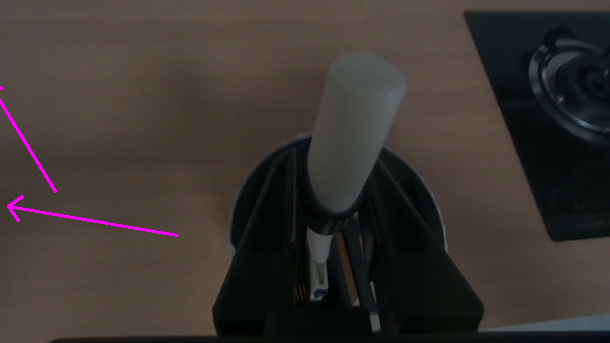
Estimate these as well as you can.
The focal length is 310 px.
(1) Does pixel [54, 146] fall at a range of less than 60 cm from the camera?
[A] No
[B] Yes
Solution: [B] Yes
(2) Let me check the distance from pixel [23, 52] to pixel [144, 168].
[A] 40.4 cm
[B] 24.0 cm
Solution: [B] 24.0 cm
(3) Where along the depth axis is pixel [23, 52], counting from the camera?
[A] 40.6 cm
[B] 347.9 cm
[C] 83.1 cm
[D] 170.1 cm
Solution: [A] 40.6 cm
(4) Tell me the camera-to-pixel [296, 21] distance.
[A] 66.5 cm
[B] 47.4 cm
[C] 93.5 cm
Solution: [B] 47.4 cm
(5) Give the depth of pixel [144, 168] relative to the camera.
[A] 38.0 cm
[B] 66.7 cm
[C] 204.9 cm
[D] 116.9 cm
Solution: [A] 38.0 cm
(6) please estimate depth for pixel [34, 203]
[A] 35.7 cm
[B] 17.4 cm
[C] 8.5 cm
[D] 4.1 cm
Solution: [A] 35.7 cm
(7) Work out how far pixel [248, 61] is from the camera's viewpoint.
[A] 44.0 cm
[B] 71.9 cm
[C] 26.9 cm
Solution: [A] 44.0 cm
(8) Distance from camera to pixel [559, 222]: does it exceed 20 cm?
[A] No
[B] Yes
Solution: [B] Yes
